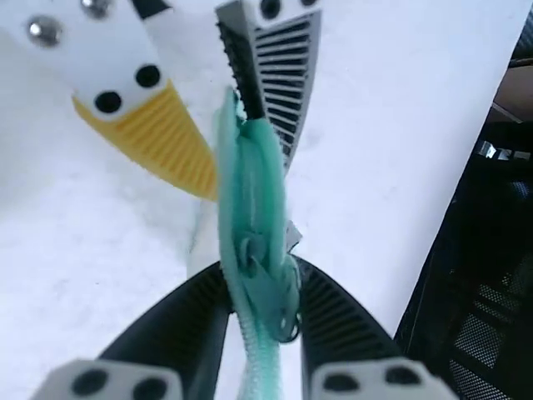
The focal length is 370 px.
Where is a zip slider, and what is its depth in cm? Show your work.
Pixel: (272, 295)
Opposite edges: (246, 291), (299, 280)
Span in the image = √((299 - 246)² + (291 - 280)²) = 54 px
Real span ≈ 1.8 cm
Distance from the camera = focal length × real span / span in the image = 370 × 1.8 / 54 = 12.3 cm
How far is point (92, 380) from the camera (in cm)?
7.4
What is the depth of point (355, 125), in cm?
38.0
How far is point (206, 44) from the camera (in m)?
0.281
